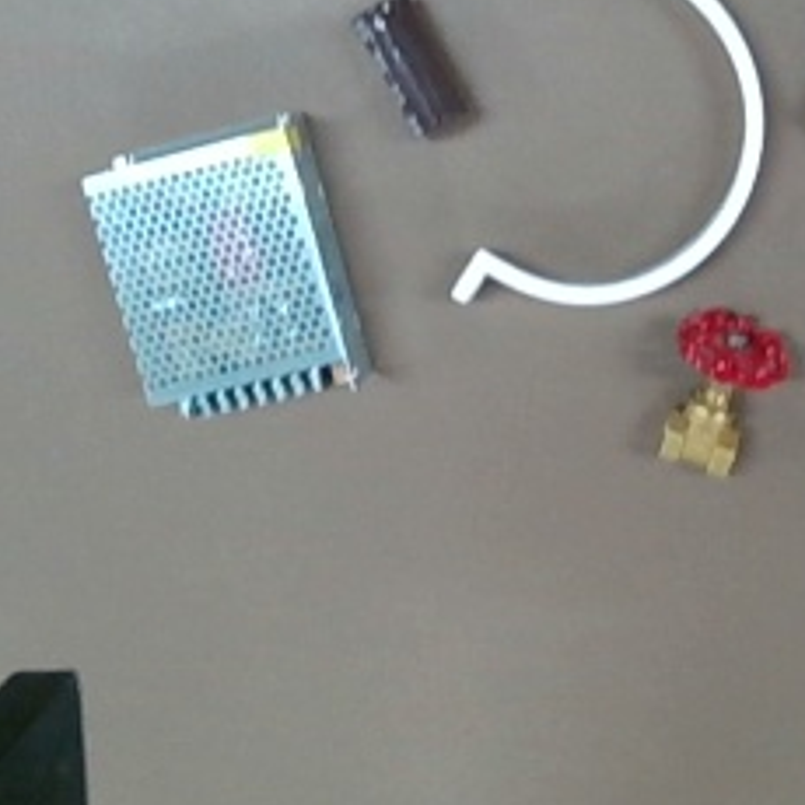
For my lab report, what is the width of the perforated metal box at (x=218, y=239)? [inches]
I'd put it at 4.1 inches.

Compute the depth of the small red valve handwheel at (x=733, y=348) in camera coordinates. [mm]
Close to 611 millimeters.

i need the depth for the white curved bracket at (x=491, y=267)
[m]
Roughly 0.623 meters from the viewpoint.

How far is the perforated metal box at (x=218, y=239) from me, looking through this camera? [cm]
Estimated at 61.7 centimeters.

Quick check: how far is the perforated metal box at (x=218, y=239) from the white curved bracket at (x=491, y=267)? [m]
Roughly 0.125 meters.

